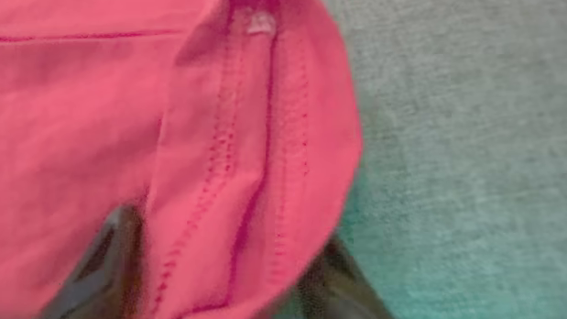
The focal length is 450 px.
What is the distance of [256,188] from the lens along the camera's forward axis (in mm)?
96

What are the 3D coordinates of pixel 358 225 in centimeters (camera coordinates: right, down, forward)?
(1.5, 1.4, 9.8)

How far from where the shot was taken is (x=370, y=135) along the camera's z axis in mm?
107

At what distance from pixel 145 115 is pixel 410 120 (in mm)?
61

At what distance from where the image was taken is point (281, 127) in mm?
104

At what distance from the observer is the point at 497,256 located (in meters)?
0.094

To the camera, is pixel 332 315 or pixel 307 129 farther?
pixel 307 129

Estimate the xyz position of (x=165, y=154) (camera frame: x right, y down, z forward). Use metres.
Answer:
(-0.027, -0.001, 0.099)

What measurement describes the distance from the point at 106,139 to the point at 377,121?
63mm

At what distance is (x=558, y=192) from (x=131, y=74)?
3.82 inches

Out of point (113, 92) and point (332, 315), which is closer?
point (332, 315)

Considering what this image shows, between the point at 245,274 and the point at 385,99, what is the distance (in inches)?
2.08

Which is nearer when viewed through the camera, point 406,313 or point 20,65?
point 406,313

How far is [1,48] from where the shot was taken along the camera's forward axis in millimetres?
112

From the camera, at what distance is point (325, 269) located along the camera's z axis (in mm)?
87

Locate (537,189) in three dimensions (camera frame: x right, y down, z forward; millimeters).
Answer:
(50, 6, 99)

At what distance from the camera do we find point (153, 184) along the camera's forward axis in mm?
98

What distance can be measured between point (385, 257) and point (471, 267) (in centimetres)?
1.6

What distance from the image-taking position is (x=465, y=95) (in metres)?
0.110

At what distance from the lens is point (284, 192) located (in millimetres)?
97

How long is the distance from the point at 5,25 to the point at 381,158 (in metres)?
0.113
